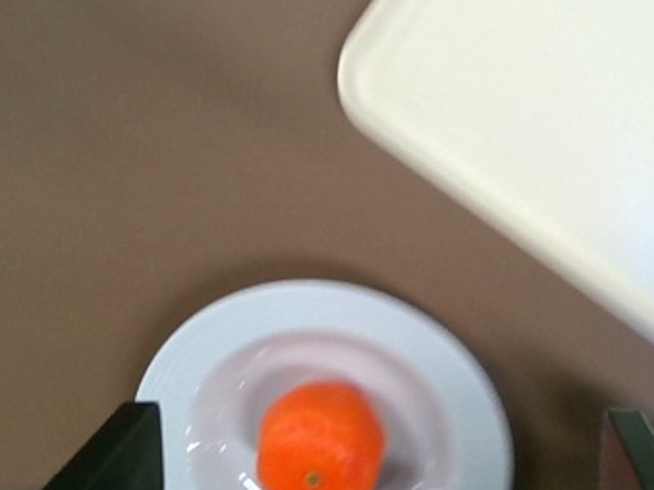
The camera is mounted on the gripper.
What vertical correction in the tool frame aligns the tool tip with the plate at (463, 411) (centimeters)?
down: 9.9 cm
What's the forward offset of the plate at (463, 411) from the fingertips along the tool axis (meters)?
0.249 m
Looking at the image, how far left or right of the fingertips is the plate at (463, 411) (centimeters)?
right: 2.9 cm
